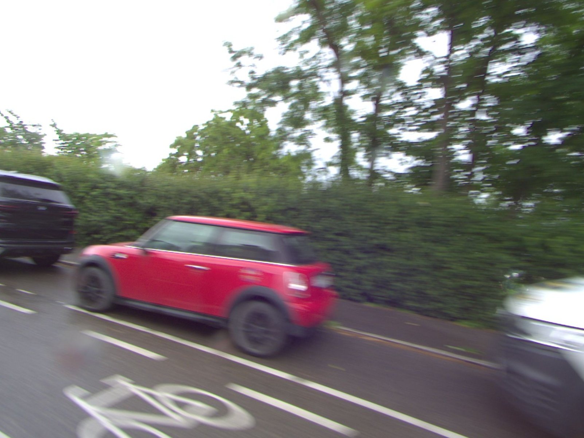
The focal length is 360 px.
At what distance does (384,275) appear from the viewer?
7.09 metres

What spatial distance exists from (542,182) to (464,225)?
1.81 meters

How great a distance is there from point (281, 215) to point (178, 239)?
3.67 meters

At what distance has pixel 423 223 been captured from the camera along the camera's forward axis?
6784 mm

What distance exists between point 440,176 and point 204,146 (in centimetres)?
1454

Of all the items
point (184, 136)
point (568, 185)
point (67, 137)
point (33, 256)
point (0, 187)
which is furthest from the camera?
point (184, 136)

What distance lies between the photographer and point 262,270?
13.1 feet

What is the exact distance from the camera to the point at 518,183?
337 inches

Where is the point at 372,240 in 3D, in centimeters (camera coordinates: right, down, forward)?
(158, 40, 702)

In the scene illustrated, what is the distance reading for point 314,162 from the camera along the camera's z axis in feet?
41.6

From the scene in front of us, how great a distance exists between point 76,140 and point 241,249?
669 inches

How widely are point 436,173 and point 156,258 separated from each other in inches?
268

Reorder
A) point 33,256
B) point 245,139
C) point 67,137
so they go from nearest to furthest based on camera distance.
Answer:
1. point 33,256
2. point 67,137
3. point 245,139

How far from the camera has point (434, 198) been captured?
25.0 ft

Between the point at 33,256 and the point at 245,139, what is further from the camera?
the point at 245,139

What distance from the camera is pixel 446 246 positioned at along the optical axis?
21.7 feet

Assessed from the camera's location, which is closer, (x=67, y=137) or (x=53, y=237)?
(x=53, y=237)

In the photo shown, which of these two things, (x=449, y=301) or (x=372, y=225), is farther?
(x=372, y=225)

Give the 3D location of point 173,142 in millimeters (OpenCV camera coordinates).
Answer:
(-6431, -3986, 19659)

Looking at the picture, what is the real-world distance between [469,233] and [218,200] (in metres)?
5.48

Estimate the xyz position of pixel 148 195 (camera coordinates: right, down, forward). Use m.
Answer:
(-3.76, -0.59, 9.49)

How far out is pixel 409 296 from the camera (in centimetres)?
693

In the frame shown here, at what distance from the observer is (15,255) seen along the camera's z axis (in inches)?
260
